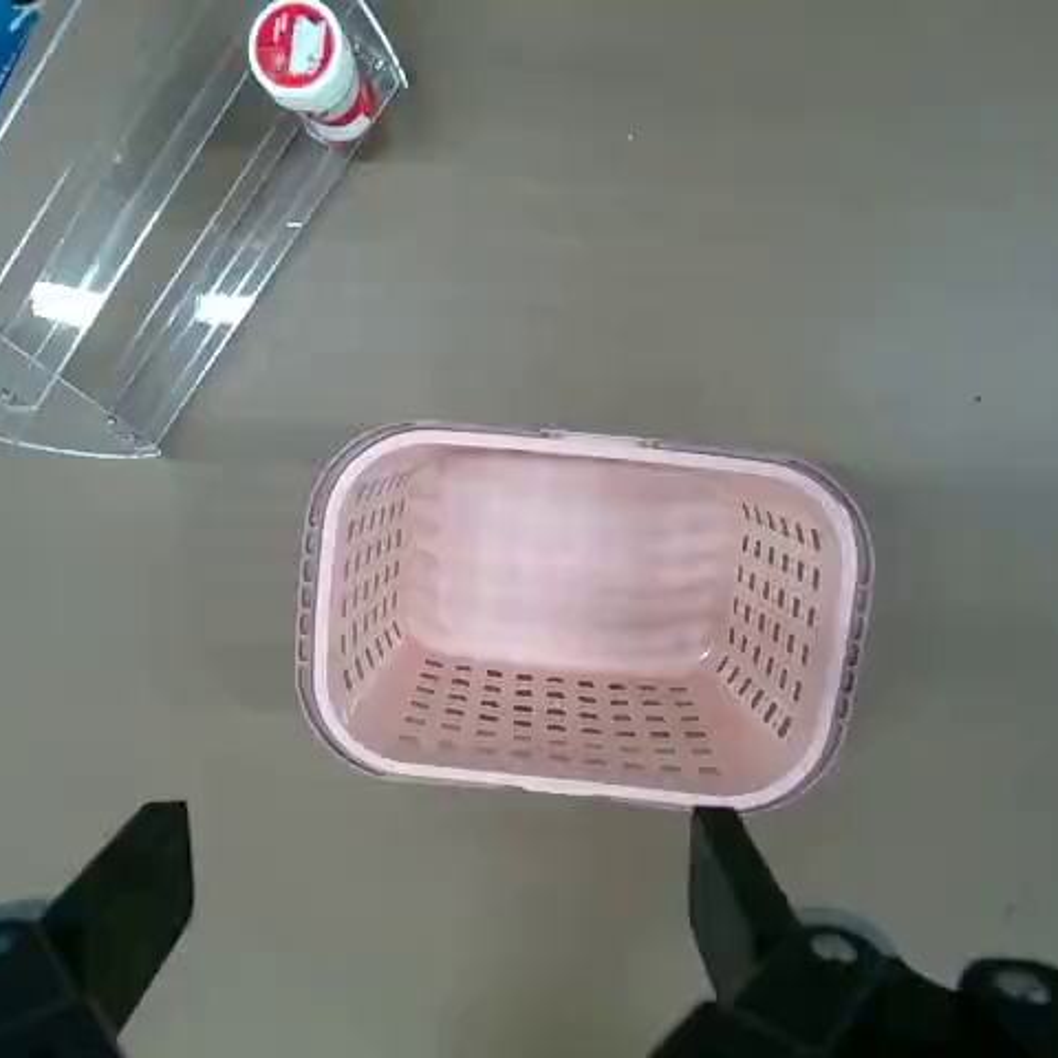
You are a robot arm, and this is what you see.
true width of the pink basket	0.199 m
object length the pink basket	0.301 m
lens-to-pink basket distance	0.559 m
